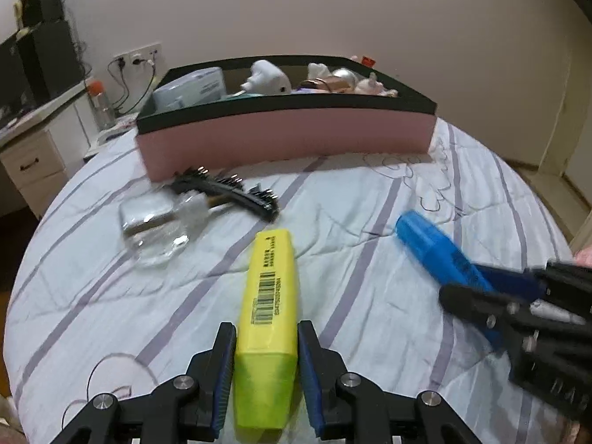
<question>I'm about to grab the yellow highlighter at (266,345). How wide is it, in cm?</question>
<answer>approx. 2.4 cm</answer>
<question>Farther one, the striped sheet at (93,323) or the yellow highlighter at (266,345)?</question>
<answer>the striped sheet</answer>
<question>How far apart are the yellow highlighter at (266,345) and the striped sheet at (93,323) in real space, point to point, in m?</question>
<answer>approx. 0.099 m</answer>
